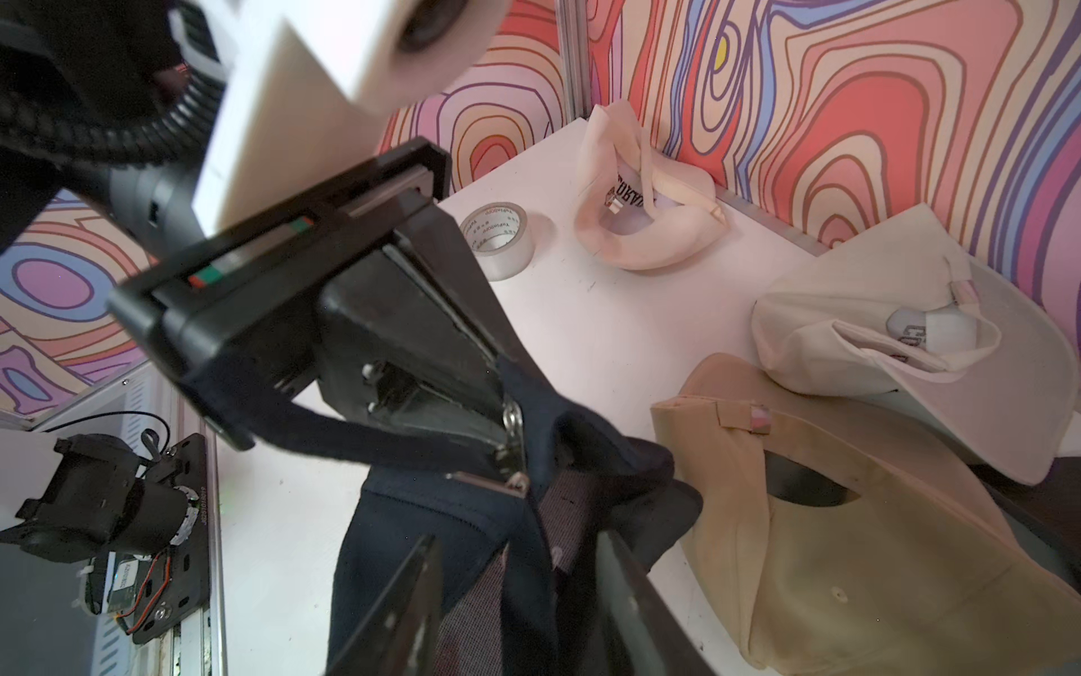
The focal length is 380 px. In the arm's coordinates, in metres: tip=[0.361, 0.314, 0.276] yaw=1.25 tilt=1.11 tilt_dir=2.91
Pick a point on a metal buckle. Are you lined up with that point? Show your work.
Metal buckle: pixel (513, 430)
Where the gripper would land if it went straight down: (581, 611)
Gap right in the picture ≈ 0.000 m
Gap up in the picture ≈ 0.023 m
Picture right, in the arm's axes = (cos(yaw), sin(yaw)) = (cos(1.25), sin(1.25)) = (0.315, 0.949)
Picture up, in the arm's axes = (-sin(yaw), cos(yaw)) = (-0.949, 0.315)
Move = gap right × picture right + gap up × picture up = 0.000 × (0.315, 0.949) + 0.023 × (-0.949, 0.315) = (-0.022, 0.007) m
Target = tip + move = (0.361, 0.314) + (-0.022, 0.007) = (0.339, 0.321) m
Length of the move = √((-0.022)² + 0.007²) = 0.023 m
Lined up (within 0.02 m)? 0.023 ≥ 0.02, so no
